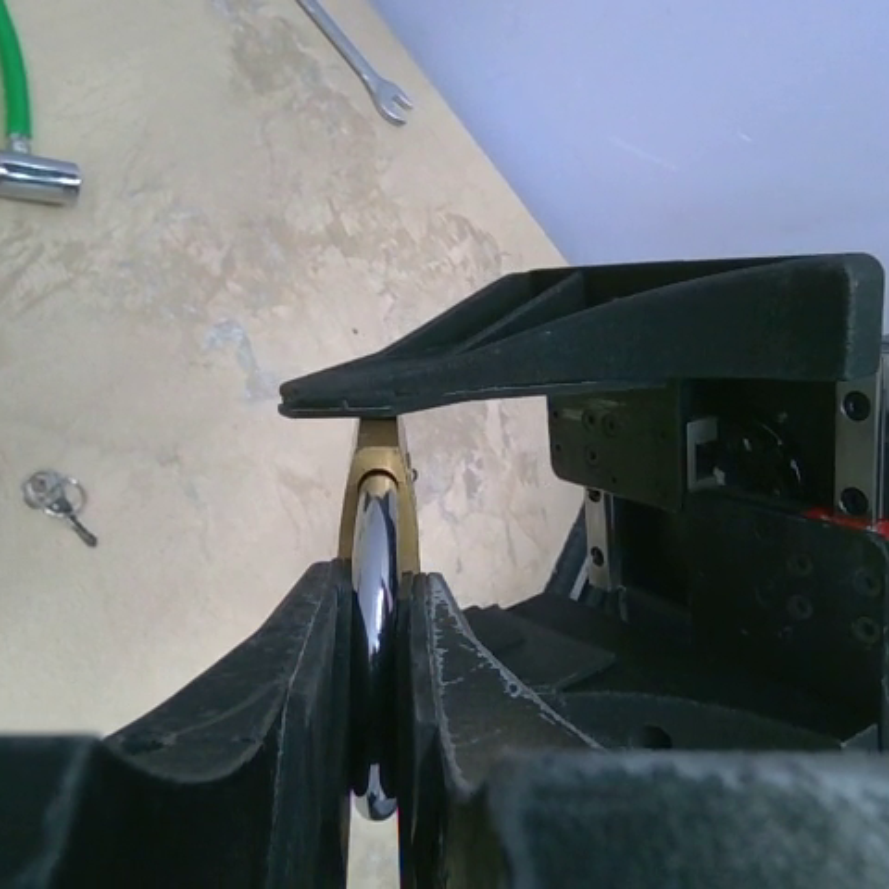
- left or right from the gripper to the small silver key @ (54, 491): left
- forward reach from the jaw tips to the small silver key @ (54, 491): 0.156 meters
